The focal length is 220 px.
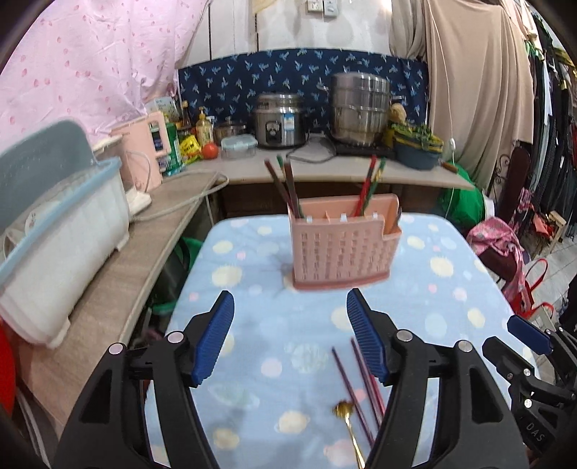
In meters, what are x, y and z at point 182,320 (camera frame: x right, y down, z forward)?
(-0.185, 0.150, 0.333)

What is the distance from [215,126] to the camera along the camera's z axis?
1057 mm

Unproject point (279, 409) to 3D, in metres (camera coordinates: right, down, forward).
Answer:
(-0.012, 0.227, 0.221)

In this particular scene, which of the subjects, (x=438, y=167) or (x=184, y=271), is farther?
(x=438, y=167)

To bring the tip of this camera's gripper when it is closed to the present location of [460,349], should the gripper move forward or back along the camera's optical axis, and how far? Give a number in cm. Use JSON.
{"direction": "back", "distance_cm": 7.2}

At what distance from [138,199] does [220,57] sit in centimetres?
98.6

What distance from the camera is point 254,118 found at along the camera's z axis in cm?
92.1

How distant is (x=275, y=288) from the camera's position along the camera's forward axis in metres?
0.39

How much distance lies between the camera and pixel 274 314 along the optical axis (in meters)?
0.35

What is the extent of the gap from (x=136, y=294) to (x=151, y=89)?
1039 mm

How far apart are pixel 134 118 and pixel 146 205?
1.707 feet

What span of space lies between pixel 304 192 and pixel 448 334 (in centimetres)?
69.6

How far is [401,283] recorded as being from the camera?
0.38 meters

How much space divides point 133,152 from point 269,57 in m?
0.87

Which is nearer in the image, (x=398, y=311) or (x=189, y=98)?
(x=398, y=311)

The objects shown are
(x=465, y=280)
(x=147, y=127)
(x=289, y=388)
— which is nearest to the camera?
(x=289, y=388)

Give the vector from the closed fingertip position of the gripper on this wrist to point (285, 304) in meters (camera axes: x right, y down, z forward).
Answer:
(-0.006, 0.084, 0.232)

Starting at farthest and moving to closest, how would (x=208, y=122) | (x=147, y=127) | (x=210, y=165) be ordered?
(x=208, y=122), (x=210, y=165), (x=147, y=127)

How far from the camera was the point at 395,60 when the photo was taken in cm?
86.6

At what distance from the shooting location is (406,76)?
0.88 m

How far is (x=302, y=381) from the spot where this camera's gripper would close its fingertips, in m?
0.21

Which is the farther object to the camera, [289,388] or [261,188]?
[261,188]

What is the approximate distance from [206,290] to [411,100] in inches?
51.82

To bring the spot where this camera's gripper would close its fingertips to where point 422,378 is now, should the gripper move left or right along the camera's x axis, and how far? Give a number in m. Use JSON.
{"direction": "right", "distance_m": 0.042}

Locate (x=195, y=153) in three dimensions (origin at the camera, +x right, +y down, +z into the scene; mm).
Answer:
(-428, -367, 901)

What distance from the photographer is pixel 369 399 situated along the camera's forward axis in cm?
22.1

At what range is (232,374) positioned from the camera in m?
0.26
